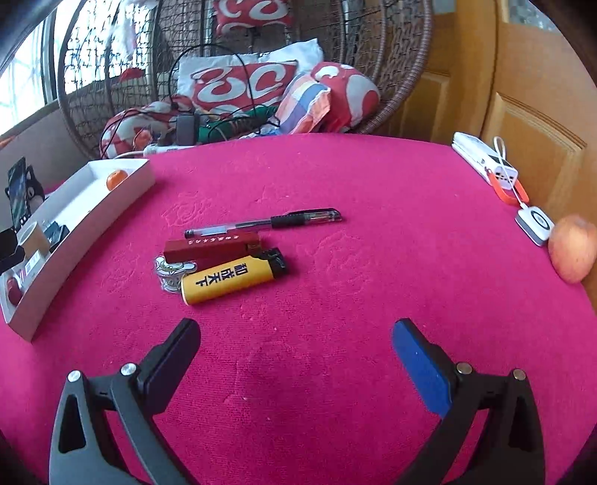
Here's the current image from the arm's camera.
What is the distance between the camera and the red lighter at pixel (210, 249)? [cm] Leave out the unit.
17.0
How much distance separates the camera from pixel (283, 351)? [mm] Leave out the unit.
131
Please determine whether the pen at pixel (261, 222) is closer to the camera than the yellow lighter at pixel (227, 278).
Nope
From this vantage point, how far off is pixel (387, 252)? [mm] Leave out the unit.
181
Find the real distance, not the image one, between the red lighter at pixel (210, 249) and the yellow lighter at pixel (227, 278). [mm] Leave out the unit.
32
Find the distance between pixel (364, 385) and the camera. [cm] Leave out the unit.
11.3
